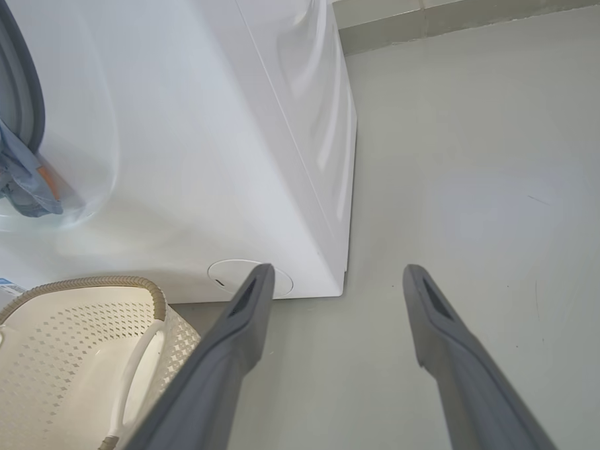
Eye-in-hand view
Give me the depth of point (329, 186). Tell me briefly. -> Point (329, 186) appears at a camera distance of 403 millimetres.
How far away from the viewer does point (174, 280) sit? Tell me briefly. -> Point (174, 280) has a depth from the camera of 452 millimetres.
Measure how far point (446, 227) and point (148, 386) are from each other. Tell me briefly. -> Measured in 3D, the distance from point (446, 227) to point (148, 386) is 414 millimetres.
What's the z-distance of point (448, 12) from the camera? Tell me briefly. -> Along the camera's viewing axis, point (448, 12) is 737 millimetres out.
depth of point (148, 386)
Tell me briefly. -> From where the picture was taken, point (148, 386) is about 326 millimetres away.
